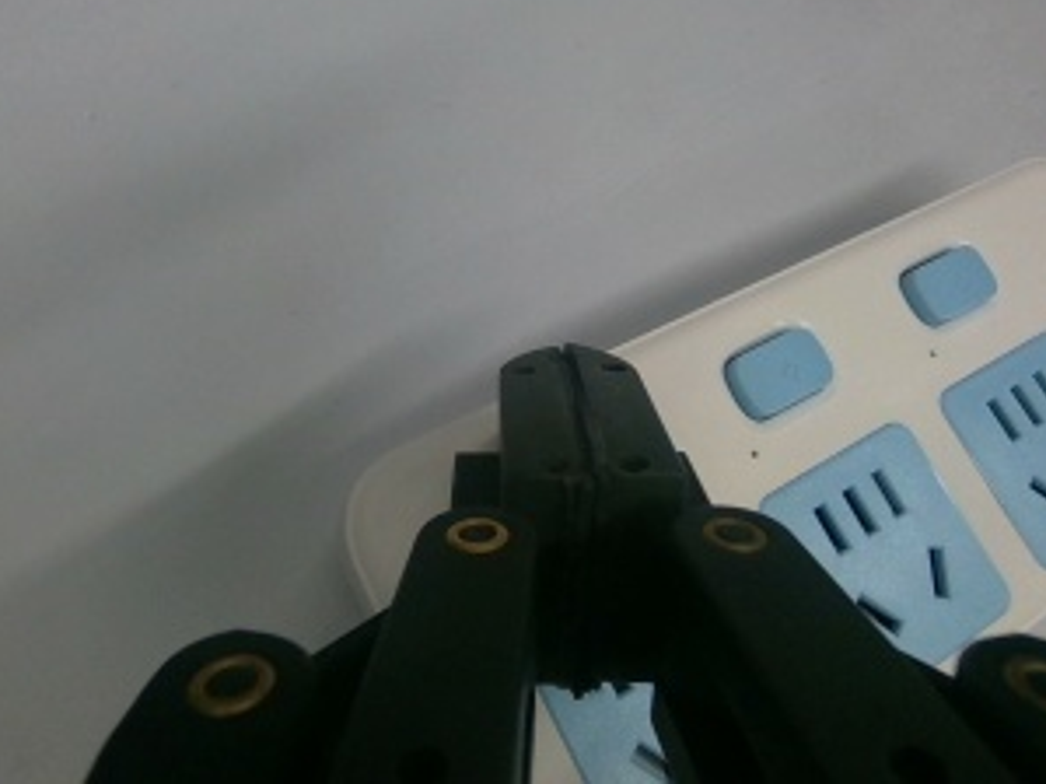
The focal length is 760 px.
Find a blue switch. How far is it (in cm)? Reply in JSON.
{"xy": [949, 285], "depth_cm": 13.7}
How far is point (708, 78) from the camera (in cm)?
18.0
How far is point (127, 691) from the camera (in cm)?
11.8
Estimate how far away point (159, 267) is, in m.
0.139
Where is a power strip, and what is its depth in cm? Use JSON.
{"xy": [953, 393], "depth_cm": 13.1}
